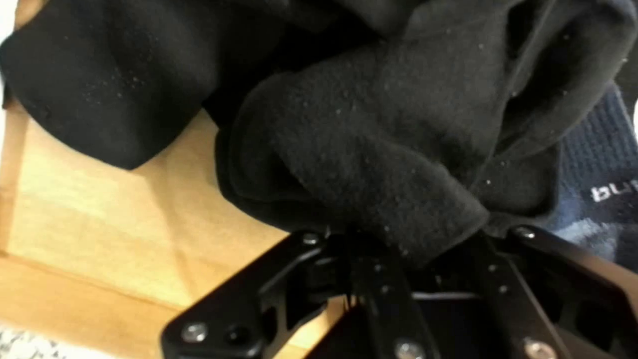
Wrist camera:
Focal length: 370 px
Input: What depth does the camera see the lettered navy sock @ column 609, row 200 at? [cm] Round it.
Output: 17 cm
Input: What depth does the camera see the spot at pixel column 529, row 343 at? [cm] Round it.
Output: 7 cm
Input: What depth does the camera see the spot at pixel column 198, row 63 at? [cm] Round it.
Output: 17 cm
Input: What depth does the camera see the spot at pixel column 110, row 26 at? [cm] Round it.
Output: 17 cm
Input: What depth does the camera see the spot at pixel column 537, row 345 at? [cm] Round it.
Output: 7 cm
